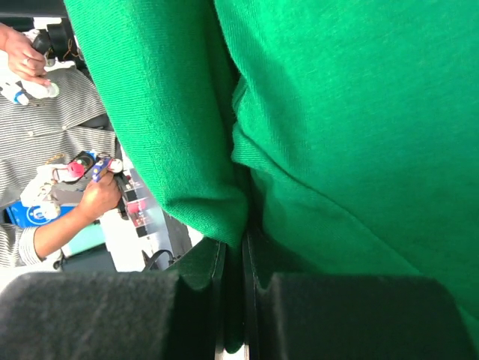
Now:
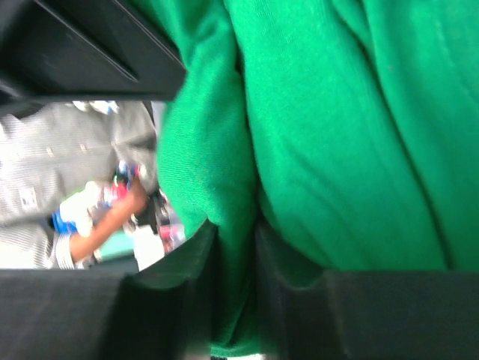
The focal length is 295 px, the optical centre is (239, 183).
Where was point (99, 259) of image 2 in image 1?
[67, 254]
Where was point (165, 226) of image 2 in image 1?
[132, 201]
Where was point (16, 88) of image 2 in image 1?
out of view
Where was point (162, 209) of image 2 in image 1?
[127, 186]
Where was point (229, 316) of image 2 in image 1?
moved
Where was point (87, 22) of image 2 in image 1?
out of view
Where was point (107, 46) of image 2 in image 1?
out of view
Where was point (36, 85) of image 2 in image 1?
out of view
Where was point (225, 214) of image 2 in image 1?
moved
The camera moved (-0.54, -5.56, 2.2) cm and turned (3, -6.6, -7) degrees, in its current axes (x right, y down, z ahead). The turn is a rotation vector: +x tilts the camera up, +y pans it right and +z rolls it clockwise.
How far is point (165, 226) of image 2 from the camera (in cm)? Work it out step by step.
In image 1: (132, 201)
Lens distortion: small
Corrected for the turn = (132, 201) rotated by (-3, 6.6, 7) degrees = (166, 205)
Shift in y = 205 - 226 = -21 px
Pixels from centre = 205 - 183 = 22 px
Depth = (focal length * move down - pixels from centre * move ahead) / shift = (295 * (-5.56) - 22 * 2.2) / (-21) = (-1640.2 - 48.4) / (-21) = -1688.6 / (-21) = 80.4 cm
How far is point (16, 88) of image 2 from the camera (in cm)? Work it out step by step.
In image 1: out of view, so can't triangulate
Estimated depth ≈ 13.0 cm
